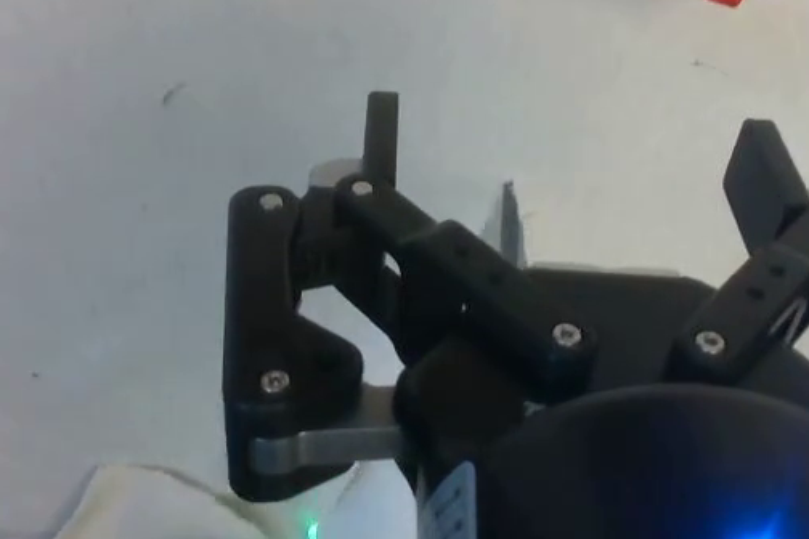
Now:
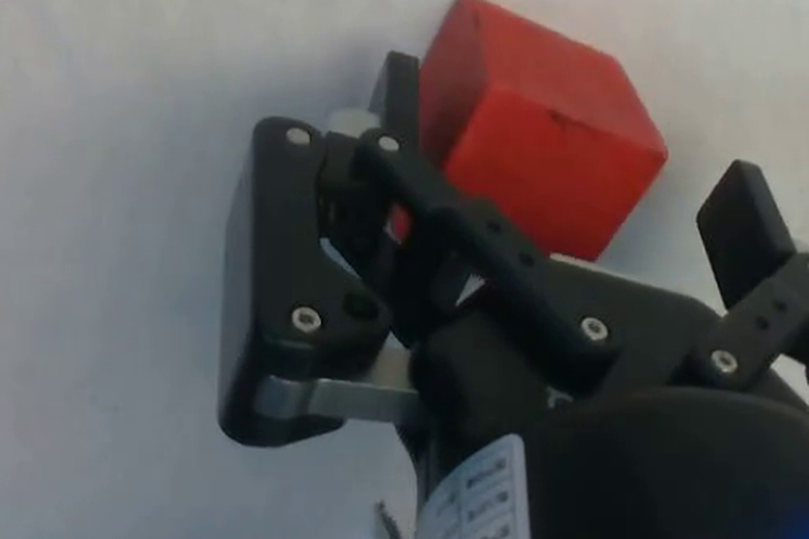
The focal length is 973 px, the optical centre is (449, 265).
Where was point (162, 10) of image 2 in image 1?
out of view
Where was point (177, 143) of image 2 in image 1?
out of view
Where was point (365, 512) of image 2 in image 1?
[495, 188]
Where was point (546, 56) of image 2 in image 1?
out of view
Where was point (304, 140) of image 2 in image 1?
moved
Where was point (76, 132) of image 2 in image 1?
out of view
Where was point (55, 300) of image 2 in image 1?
out of view
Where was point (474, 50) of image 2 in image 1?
out of view
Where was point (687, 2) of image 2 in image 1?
out of view
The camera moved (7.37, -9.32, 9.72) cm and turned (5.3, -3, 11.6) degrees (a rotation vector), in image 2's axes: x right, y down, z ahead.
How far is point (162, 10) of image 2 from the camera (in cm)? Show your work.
Match in image 1: out of view, so can't triangulate
Estimated depth ≈ 23.6 cm
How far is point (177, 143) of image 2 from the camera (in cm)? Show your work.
Match in image 1: out of view, so can't triangulate
Estimated depth ≈ 25.9 cm
